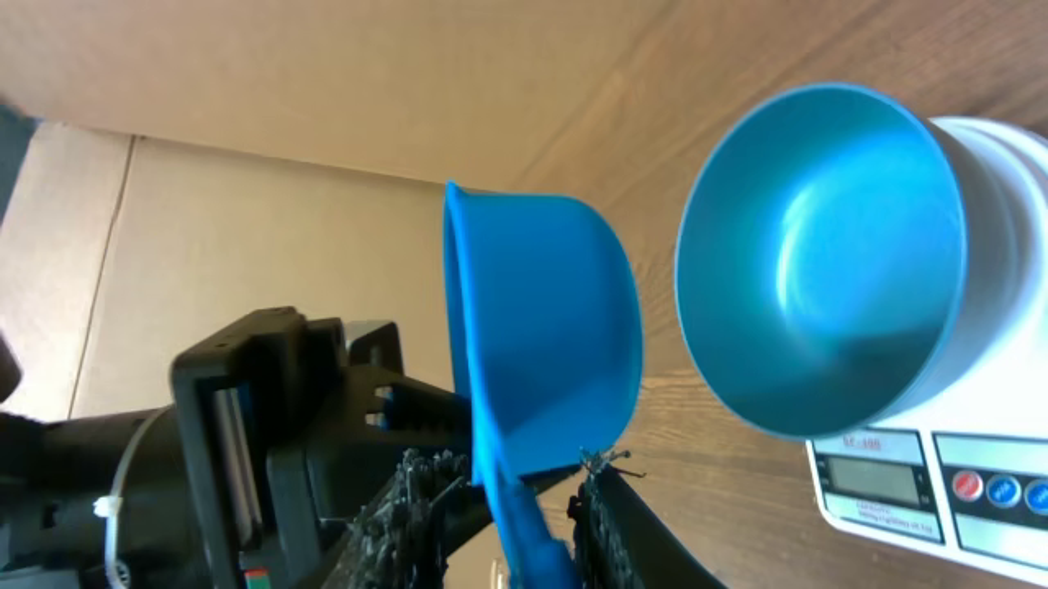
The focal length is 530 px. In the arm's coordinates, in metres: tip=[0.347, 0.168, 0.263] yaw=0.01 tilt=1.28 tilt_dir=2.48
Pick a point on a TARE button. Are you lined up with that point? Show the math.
TARE button: at (1002, 488)
Where the gripper would land, going straight down: (518, 486)
Offset right in the image ≈ -0.062 m, ignoring height (the point only appears right of the landing spot because of the viewpoint)
Offset up in the image ≈ -0.021 m
Image right, in the arm's axes = (cos(yaw), sin(yaw)) = (cos(0.01), sin(0.01)) = (1.000, 0.010)
Image up, in the arm's axes = (-sin(yaw), cos(yaw)) = (-0.010, 1.000)
Move = offset right × image right + offset up × image up = -0.062 × (1.000, 0.010) + (-0.021) × (-0.010, 1.000) = (-0.062, -0.022) m
Target = tip + move = (0.347, 0.168) + (-0.062, -0.022) = (0.285, 0.146) m
Distance to move = √((-0.062)² + (-0.022)²) = 0.066 m
Lined up (within 0.02 m)? 0.066 ≥ 0.02, so no
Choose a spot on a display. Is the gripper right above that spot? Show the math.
Display: at (878, 480)
Where the gripper would land, going straight down: (518, 486)
Offset right in the image ≈ -0.120 m, ignoring height (the point only appears right of the landing spot because of the viewpoint)
Offset up in the image ≈ -0.026 m
Image right, in the arm's axes = (cos(yaw), sin(yaw)) = (cos(0.01), sin(0.01)) = (1.000, 0.010)
Image up, in the arm's axes = (-sin(yaw), cos(yaw)) = (-0.010, 1.000)
Move = offset right × image right + offset up × image up = -0.120 × (1.000, 0.010) + (-0.026) × (-0.010, 1.000) = (-0.120, -0.027) m
Target = tip + move = (0.347, 0.168) + (-0.120, -0.027) = (0.227, 0.141) m
Distance to move = √((-0.120)² + (-0.027)²) = 0.123 m
Lined up (within 0.02 m)? 0.123 ≥ 0.02, so no
